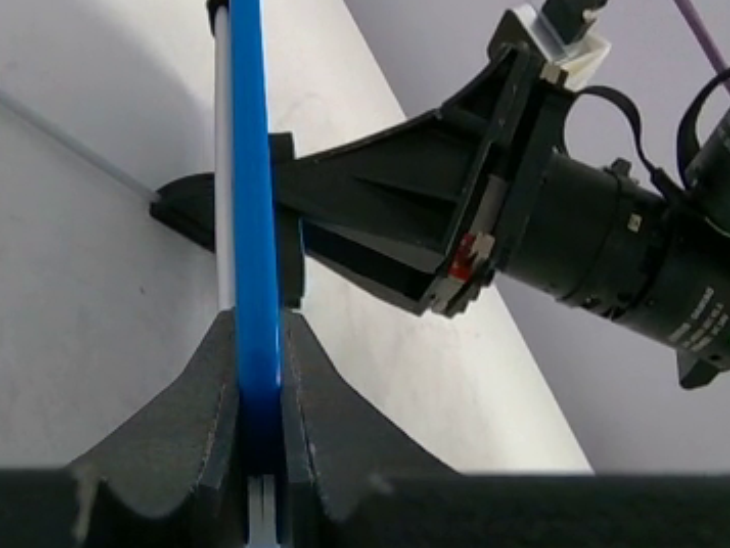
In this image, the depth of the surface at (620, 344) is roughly 846 millimetres.
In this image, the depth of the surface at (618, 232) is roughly 328 millimetres.
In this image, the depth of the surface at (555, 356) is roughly 870 millimetres.
